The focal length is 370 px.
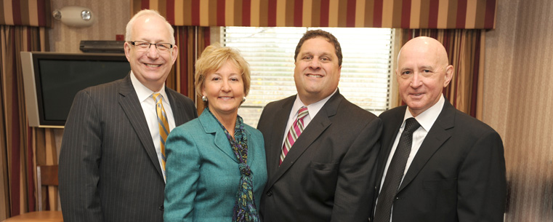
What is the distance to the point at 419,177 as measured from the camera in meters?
1.66

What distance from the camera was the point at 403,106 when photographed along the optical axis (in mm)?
2055

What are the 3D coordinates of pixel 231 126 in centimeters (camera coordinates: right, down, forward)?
(-22, 7, 176)

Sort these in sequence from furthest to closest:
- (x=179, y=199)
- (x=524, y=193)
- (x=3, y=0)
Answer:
(x=3, y=0)
(x=524, y=193)
(x=179, y=199)

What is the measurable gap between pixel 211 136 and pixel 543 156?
2.70 metres

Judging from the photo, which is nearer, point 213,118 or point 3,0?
point 213,118

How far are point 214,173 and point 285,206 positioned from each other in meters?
0.44

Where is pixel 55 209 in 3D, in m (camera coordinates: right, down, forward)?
(-2.55, 1.14, 4.27)

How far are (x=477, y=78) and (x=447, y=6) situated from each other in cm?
84

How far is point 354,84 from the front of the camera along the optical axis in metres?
4.40

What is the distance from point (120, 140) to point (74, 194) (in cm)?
32

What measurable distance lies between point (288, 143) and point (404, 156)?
58cm

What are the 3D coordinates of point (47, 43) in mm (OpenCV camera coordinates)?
(-2558, -755, 4121)

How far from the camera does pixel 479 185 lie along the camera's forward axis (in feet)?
5.12

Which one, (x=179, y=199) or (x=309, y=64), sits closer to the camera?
(x=179, y=199)

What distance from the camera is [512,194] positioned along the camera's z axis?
3.44 metres

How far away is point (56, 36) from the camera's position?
13.7 ft

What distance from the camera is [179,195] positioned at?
1.52 meters

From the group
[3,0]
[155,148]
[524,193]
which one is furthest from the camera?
[3,0]

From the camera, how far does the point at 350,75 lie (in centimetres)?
439

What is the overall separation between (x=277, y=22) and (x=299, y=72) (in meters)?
2.15

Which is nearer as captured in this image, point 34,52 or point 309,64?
point 309,64

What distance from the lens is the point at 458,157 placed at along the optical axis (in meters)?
1.61
